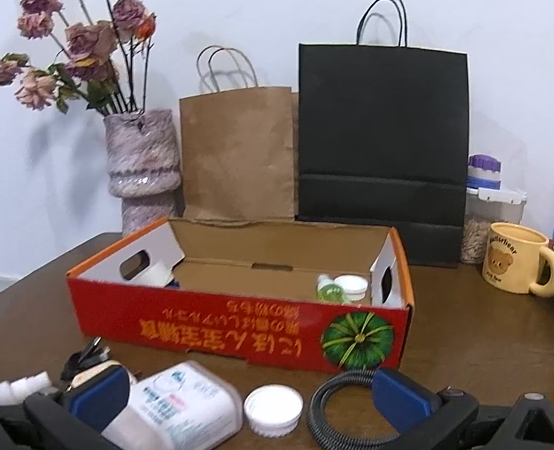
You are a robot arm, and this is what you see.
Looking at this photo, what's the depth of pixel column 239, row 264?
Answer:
54.5 centimeters
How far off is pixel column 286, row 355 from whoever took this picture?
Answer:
30.5 centimeters
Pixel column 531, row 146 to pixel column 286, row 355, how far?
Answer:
60.1 centimeters
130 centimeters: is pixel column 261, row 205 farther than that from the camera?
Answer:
no
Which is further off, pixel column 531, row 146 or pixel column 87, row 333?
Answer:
pixel column 531, row 146
